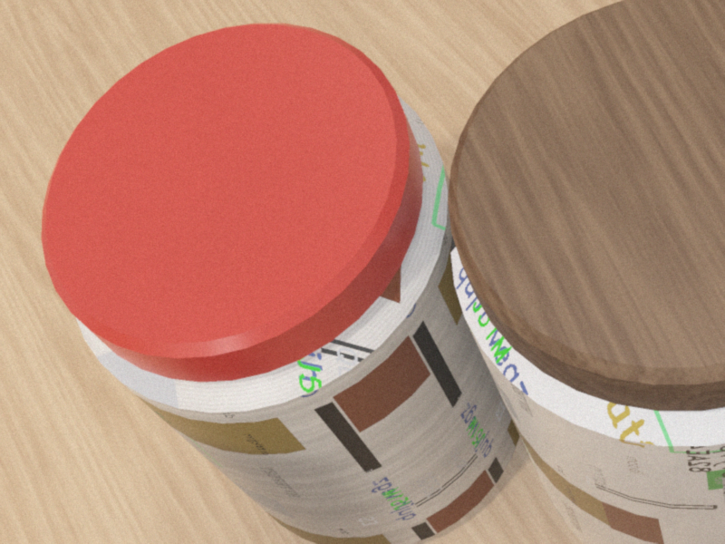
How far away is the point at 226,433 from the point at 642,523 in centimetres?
8.6

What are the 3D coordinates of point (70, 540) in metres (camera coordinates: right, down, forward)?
(-0.082, 0.076, 0.346)

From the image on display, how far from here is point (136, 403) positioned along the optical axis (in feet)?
1.187

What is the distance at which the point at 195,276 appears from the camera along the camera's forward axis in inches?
8.90

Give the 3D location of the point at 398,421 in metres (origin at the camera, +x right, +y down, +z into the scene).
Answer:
(0.007, 0.031, 0.256)

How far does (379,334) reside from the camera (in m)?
0.231

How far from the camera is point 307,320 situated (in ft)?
0.715

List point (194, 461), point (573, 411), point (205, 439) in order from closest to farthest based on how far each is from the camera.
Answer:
1. point (573, 411)
2. point (205, 439)
3. point (194, 461)

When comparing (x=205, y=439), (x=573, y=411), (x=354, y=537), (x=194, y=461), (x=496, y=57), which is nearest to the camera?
(x=573, y=411)

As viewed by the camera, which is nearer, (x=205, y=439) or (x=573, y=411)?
(x=573, y=411)

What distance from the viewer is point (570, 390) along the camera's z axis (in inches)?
8.24

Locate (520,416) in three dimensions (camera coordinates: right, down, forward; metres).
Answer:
(0.031, 0.028, 0.238)

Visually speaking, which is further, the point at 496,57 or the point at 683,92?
the point at 496,57

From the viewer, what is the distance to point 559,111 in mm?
218

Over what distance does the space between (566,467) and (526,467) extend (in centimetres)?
8.0

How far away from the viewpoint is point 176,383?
0.236 metres

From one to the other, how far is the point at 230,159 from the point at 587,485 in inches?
3.74

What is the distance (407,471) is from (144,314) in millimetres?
80

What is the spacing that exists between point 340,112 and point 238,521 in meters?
0.143

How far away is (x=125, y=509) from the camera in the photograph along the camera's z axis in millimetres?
346

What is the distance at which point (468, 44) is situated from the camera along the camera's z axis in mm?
391

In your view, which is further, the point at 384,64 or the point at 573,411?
the point at 384,64

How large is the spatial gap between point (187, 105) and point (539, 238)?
0.081 metres
